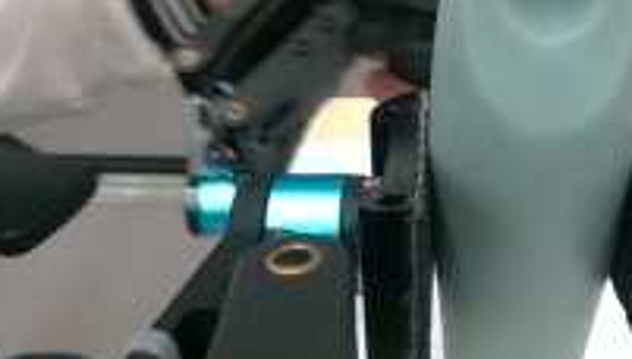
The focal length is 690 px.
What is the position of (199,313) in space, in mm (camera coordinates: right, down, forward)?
(-11, 14, 75)

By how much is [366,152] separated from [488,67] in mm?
508

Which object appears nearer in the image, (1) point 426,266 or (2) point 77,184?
(1) point 426,266

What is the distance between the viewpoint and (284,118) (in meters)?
0.190

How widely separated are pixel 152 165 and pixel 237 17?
4.885 feet

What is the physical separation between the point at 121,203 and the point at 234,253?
5.106 feet

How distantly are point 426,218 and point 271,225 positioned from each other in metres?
0.019

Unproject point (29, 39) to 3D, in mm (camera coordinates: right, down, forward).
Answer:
(-137, -69, 359)

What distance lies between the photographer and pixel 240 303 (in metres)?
0.067

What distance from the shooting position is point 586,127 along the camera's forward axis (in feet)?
0.245

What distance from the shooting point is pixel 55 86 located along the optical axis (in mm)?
373

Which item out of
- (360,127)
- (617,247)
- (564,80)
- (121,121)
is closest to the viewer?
(564,80)

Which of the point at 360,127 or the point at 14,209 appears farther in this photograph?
the point at 360,127

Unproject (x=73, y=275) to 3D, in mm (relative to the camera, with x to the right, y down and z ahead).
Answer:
(-448, 178, 1426)

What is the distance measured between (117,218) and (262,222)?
151.8 centimetres

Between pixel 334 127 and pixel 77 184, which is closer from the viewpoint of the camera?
pixel 77 184

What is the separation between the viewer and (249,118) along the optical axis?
18.6 centimetres

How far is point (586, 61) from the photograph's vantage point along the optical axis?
0.235ft

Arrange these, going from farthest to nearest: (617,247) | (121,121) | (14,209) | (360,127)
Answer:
(121,121), (360,127), (14,209), (617,247)

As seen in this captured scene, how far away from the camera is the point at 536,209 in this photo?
82 mm

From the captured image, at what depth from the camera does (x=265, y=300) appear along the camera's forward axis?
0.067m

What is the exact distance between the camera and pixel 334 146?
0.590m

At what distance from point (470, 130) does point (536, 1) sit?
0.67 inches
